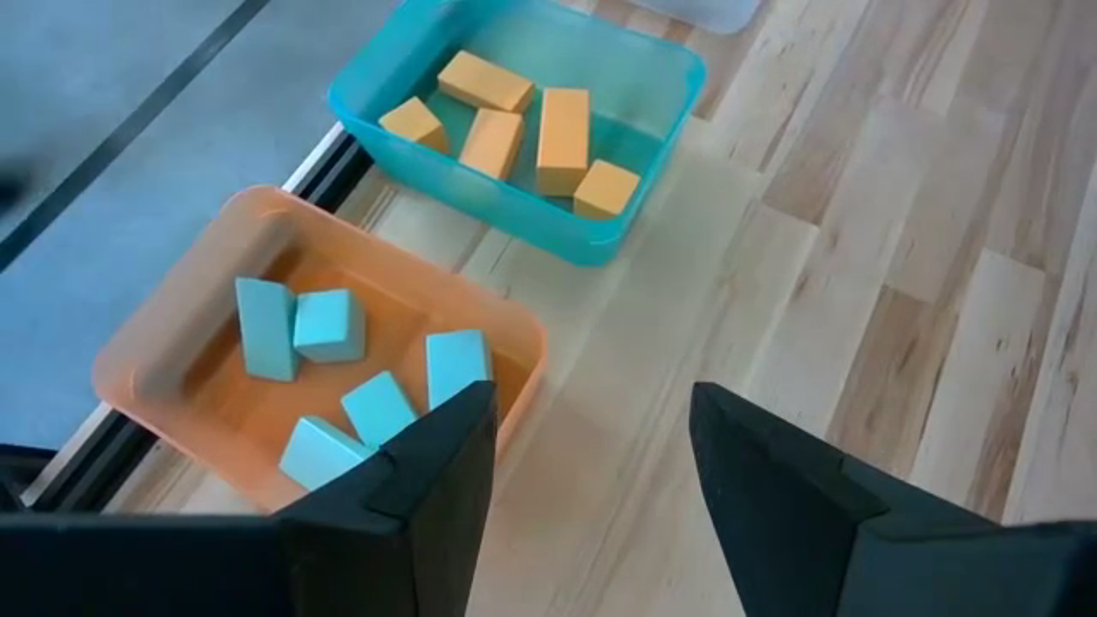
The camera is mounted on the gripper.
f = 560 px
Is pulling the tan block located at column 566, row 103 to the left in the photo a way to move it away from the teal block located at column 264, row 300?
no

If you stood facing the lens, would the teal block located at column 264, row 300 be on your right compared to the tan block located at column 566, row 103?
yes

If the photo were a map with north at the top, would the teal block located at column 264, row 300 be north of the tan block located at column 566, row 103?
no

Reading the photo row by row from the top, which of the teal block located at column 264, row 300 or the tan block located at column 566, row 103 would you reach first?
the tan block

